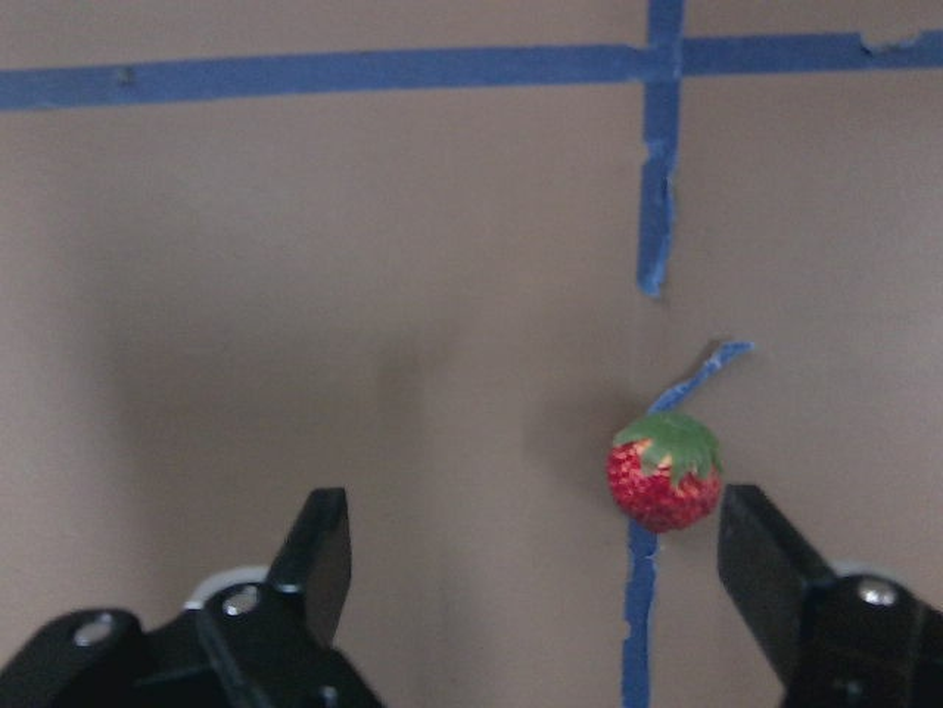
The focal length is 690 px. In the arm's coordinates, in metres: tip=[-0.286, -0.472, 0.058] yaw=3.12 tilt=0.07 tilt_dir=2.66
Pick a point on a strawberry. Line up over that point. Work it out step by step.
Strawberry: at (663, 457)
Spot straight below the gripper: (512, 431)
Error right in the picture ≈ 0.039 m
Error up in the picture ≈ 0.001 m
Picture right, in the arm's axes = (cos(yaw), sin(yaw)) = (cos(3.12), sin(3.12)) = (-1.000, 0.022)
Picture up, in the arm's axes = (-sin(yaw), cos(yaw)) = (-0.022, -1.000)
Move = error right × picture right + error up × picture up = 0.039 × (-1.000, 0.022) + 0.001 × (-0.022, -1.000) = (-0.039, 0.000) m
New position = tip + move = (-0.286, -0.472) + (-0.039, 0.000) = (-0.325, -0.472) m
Length of the move = √((-0.039)² + 0.000²) = 0.039 m
Lined up to begin with (within 0.02 m)? 0.039 ≥ 0.02, so no
